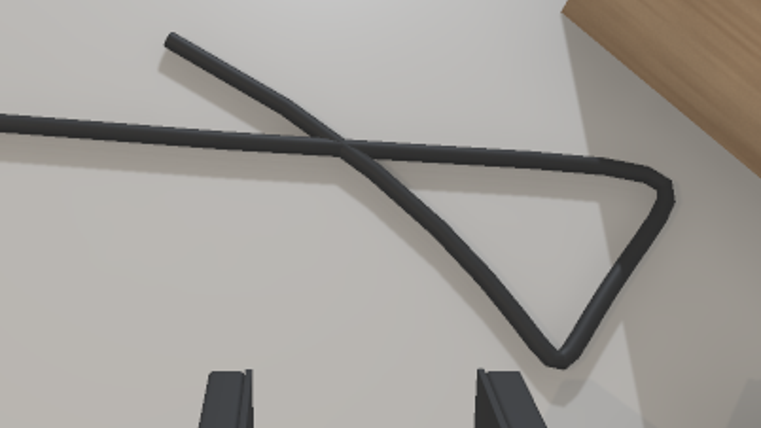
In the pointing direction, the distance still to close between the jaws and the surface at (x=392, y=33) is 16.4 cm.
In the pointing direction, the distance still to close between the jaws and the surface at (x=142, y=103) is 13.8 cm.
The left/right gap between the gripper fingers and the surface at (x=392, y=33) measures 1.9 cm right.
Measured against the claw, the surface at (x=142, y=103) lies left.
